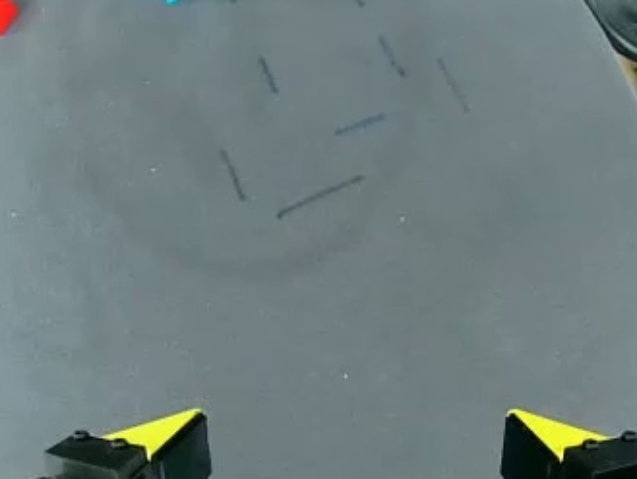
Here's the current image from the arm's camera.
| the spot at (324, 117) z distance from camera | 26 cm |
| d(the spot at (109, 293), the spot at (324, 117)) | 18 cm |
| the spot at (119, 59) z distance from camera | 26 cm |
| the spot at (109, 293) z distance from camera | 24 cm |
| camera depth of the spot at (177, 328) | 24 cm |
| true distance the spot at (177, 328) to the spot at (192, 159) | 11 cm |
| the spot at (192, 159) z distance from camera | 25 cm |
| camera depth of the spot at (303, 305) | 24 cm |
